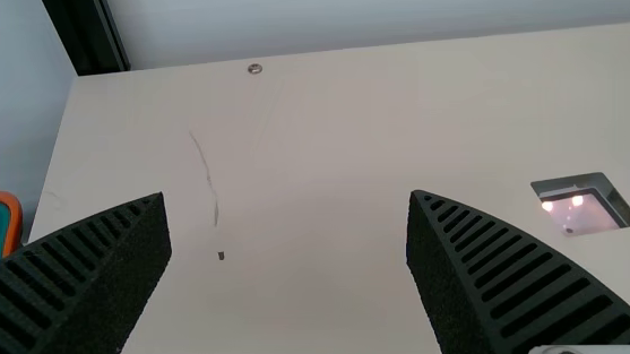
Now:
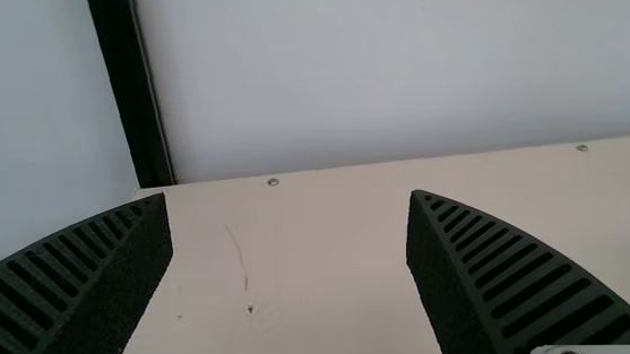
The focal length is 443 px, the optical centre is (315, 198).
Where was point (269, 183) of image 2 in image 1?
[250, 71]
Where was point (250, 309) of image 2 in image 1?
[221, 254]
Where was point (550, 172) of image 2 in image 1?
[617, 60]
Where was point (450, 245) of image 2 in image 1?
on the gripper
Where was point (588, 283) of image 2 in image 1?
on the gripper
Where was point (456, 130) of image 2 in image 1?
out of view
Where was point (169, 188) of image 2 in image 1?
[117, 75]
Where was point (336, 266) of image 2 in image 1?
[337, 191]
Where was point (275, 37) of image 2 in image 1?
out of view
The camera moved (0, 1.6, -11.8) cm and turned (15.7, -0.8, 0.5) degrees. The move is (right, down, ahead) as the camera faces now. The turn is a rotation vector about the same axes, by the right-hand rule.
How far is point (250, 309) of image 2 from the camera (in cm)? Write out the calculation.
Match in image 1: (221, 254)
Lens distortion: small
With the camera's turn undone = (221, 254) rotated by (-15.7, 0.8, -0.5) degrees = (222, 386)
Disparity in y = 386 − 309 = 77 px
Pixels from centre = 386 − 198 = 188 px
Depth = (focal length × move down − pixels from centre × move ahead) / disparity = (443 × 1.6 − 188 × (-11.8)) / 77 = (708.8 − (-2218.4)) / 77 = 2927.2 / 77 = 38.0 cm
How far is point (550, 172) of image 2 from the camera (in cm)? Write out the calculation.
Match in image 1: (617, 60)
Lens distortion: small
With the camera's turn undone = (617, 60) rotated by (-15.7, 0.8, -0.5) degrees = (611, 182)
Disparity in x = 611 − 550 = 61 px
Pixels from centre = 611 − 315 = 296 px
Depth = (focal length × move right − pixels from centre × move ahead) / disparity = (443 × 0 − 296 × (-11.8)) / 61 = (0 − (-3492.8)) / 61 = 3492.8 / 61 = 57.3 cm
